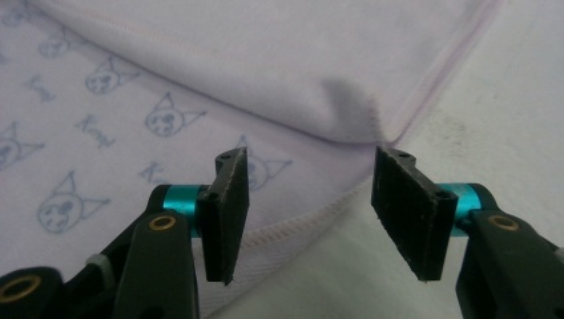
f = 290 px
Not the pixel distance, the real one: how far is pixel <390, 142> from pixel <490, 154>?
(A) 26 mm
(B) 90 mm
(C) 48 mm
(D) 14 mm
C
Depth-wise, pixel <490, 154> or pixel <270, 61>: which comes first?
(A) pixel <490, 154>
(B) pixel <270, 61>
A
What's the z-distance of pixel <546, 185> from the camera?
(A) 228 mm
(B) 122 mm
B
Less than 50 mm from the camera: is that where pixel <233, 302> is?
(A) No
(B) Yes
A
